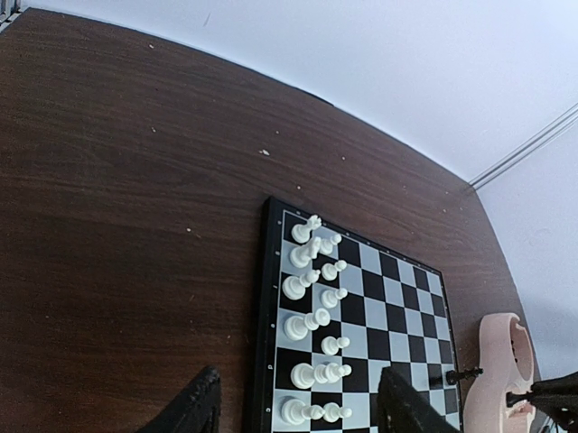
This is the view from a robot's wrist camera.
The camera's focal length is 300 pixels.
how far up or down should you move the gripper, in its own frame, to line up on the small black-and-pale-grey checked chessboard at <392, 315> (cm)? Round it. 12 centimetres down
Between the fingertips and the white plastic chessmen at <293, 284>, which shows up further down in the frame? The fingertips
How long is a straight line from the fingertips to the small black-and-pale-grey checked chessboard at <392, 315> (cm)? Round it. Around 23 centimetres
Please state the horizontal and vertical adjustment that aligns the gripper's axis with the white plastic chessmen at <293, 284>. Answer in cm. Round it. 1 centimetre left / 6 centimetres down
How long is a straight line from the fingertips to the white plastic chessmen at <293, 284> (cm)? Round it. Around 15 centimetres
